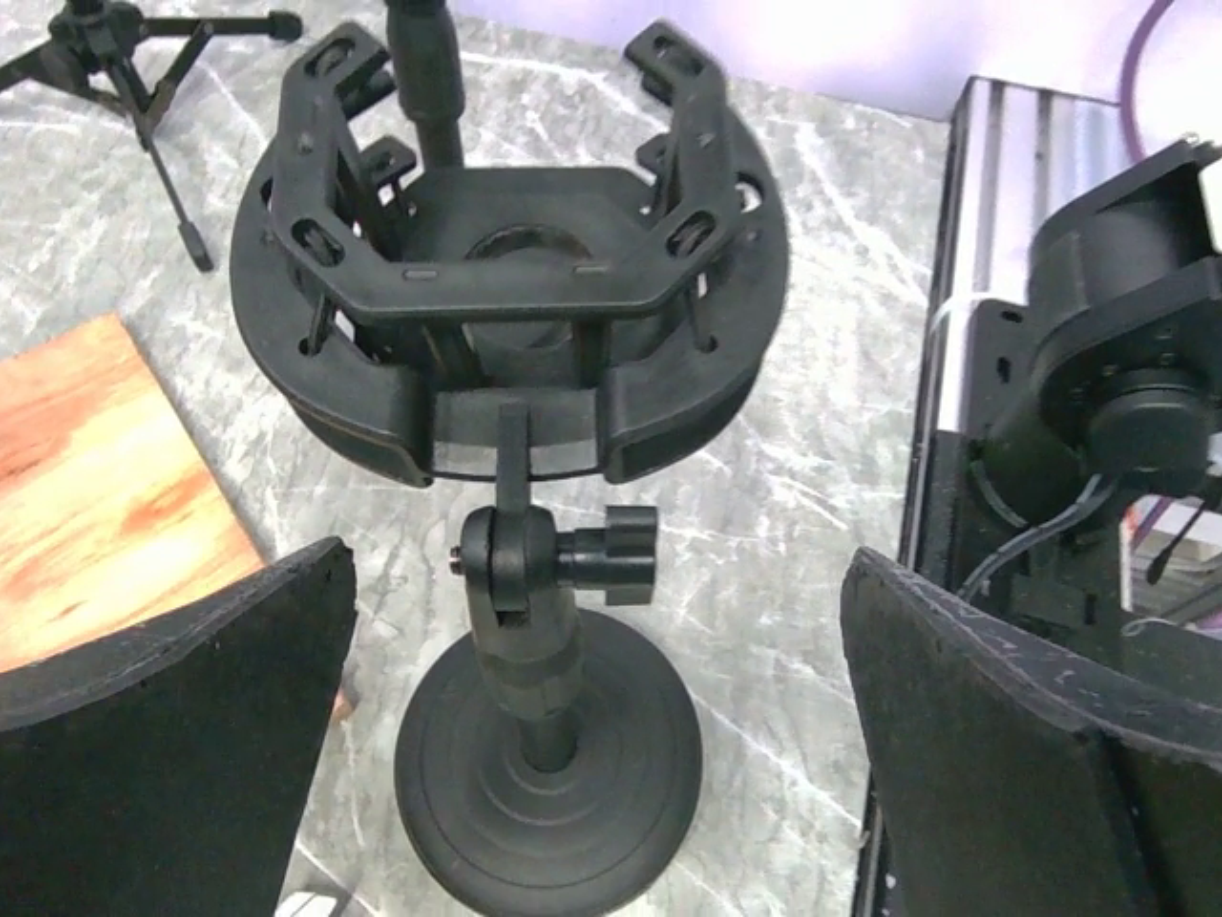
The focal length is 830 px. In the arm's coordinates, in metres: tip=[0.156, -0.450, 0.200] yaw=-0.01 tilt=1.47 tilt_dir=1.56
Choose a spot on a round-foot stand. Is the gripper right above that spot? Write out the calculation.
Round-foot stand: at (535, 841)
Going straight down, the gripper lands at: (598, 560)
Error right in the image ≈ -0.017 m
Error up in the image ≈ -0.023 m
Image right, in the arm's axes = (cos(yaw), sin(yaw)) = (cos(-0.01), sin(-0.01)) = (1.000, -0.010)
Image up, in the arm's axes = (-sin(yaw), cos(yaw)) = (0.010, 1.000)
Move = error right · image right + error up · image up = -0.017 · (1.000, -0.010) + (-0.023) · (0.010, 1.000) = (-0.017, -0.023) m
Target = tip + move = (0.156, -0.450) + (-0.017, -0.023) = (0.139, -0.473) m
Length of the move = √((-0.017)² + (-0.023)²) = 0.029 m
Lined up (within 0.02 m)? 0.029 ≥ 0.02, so no
